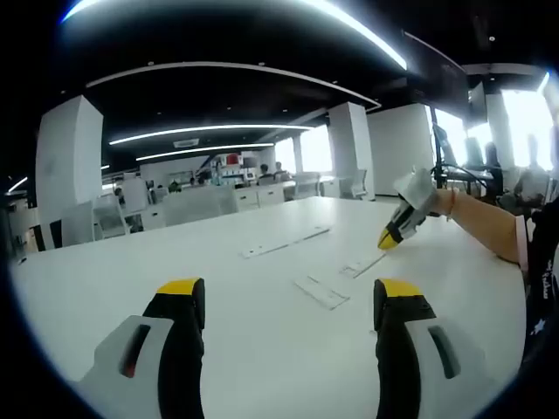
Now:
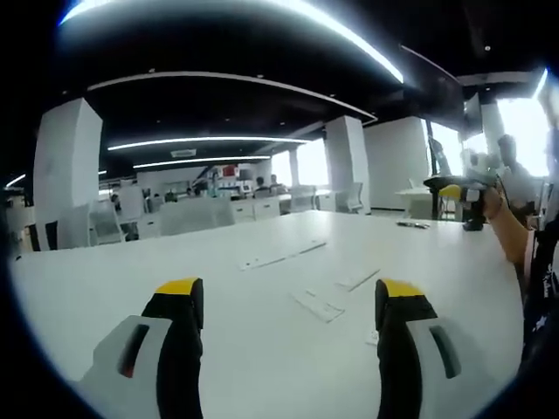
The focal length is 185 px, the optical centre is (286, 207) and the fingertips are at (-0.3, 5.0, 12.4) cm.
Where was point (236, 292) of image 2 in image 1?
[239, 280]
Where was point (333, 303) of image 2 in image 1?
[337, 290]
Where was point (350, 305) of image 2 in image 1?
[355, 292]
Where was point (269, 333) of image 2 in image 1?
[272, 320]
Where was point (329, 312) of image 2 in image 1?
[333, 299]
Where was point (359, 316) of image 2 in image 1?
[363, 303]
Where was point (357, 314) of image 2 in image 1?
[362, 302]
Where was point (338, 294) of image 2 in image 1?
[342, 281]
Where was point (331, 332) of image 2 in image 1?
[334, 319]
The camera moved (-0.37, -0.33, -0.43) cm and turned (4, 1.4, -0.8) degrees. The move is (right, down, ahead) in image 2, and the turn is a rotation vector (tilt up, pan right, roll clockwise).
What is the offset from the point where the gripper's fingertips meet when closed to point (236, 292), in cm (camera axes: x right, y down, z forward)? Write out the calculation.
In image 1: (239, 280)
Lens distortion: small
Corrected for the turn = (239, 280) rotated by (-4, -1.4, 0.8) degrees = (231, 295)
Disparity in x = 231 - 236 = -5 px, too small to triangulate
Depth by eye: about 33.4 cm
Right of the camera: about -10.0 cm
Down from the camera: about 17.3 cm
From the fingertips = (right, down, depth) - fingertips = (-10.0, 17.3, 33.4) - (-0.3, 5.0, 12.4) = (-9.7, 12.3, 21.0) cm
If I closed now, would that point be between the fingertips? no
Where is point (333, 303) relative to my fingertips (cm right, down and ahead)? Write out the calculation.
In image 1: (337, 290)
Lens distortion: too large to triangulate
Depth by eye: about 27.6 cm
Right of the camera: about 8.0 cm
Down from the camera: about 16.3 cm
From the fingertips = (right, down, depth) - fingertips = (8.0, 16.3, 27.6) - (-0.3, 5.0, 12.4) = (8.3, 11.3, 15.2) cm
If I closed now, would that point be between the fingertips? no
